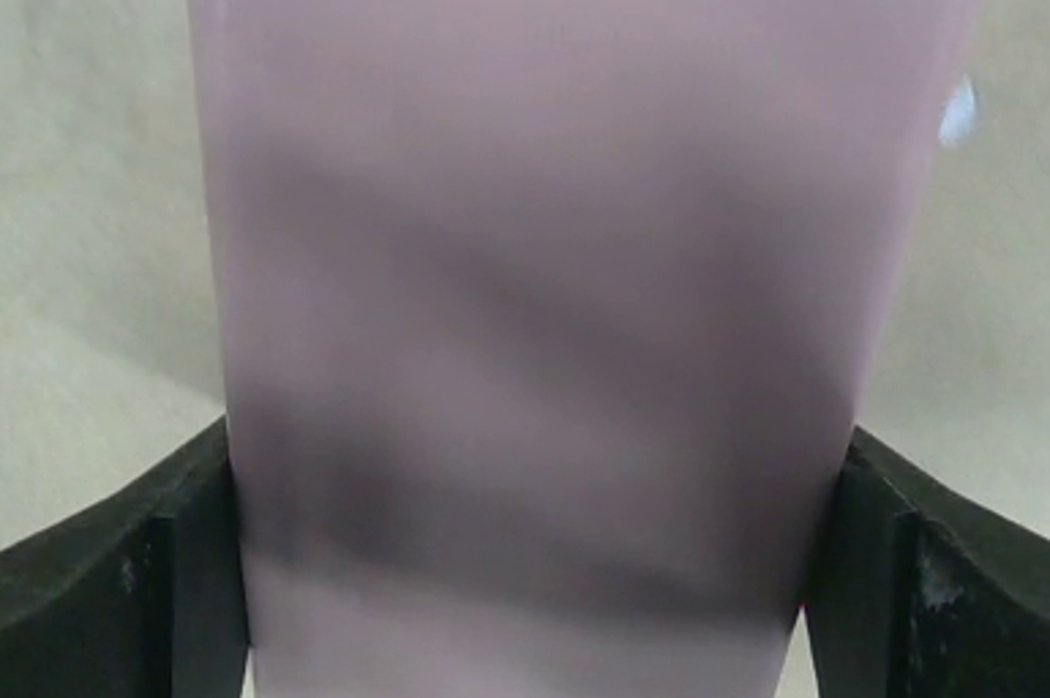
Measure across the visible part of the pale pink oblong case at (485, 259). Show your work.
Actual size: about 6.6 cm
Edge pixels: (216, 259), (898, 259)
Apparent size = 898 - 216 = 682 px
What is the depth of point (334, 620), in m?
0.126
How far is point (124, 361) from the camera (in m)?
0.150
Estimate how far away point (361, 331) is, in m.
0.106
